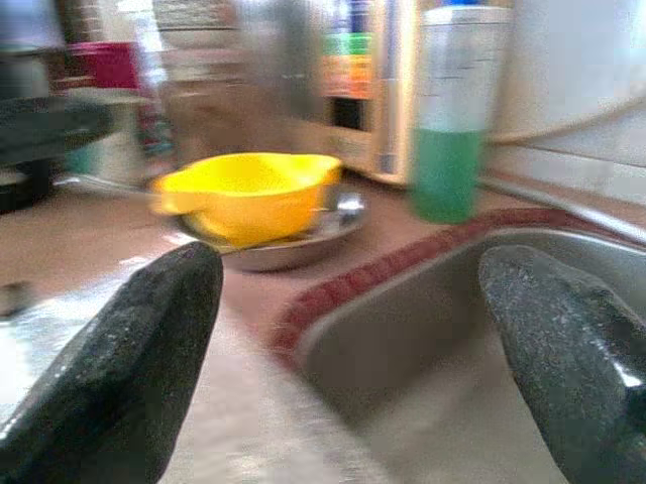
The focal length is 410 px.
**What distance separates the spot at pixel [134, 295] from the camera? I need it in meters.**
0.069 meters

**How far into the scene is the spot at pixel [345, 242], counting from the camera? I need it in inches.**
12.9 inches

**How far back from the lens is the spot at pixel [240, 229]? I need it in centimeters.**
28.6 centimeters

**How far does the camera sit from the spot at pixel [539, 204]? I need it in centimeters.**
39.5 centimeters

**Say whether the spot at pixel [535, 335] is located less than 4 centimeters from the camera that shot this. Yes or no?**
no

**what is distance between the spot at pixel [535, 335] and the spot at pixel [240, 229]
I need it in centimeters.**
23.3 centimeters

